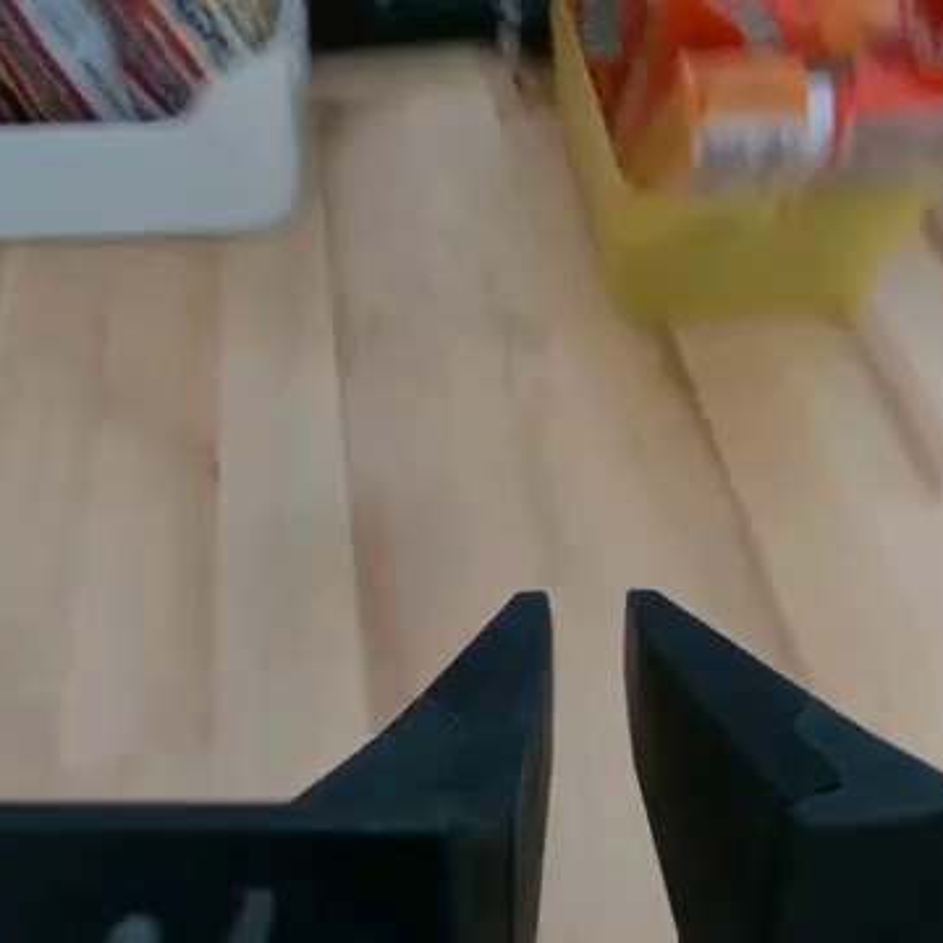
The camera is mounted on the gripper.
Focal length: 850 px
**Question:** Euclidean distance, fingertips → the small yellow plastic bin at column 711, row 260?
**Answer:** 24.6 centimetres

**Question:** how much further forward from the gripper tips to the white bin at column 192, row 171
**Answer:** 27.6 centimetres

**Question:** Relative to the hand, does the white bin at column 192, row 171 fall on the left or right?
**Answer:** Left

**Question:** Tell me whether the hand should shift up or down, as the wrist camera sees it, to point at the white bin at column 192, row 171.
**Answer:** Up

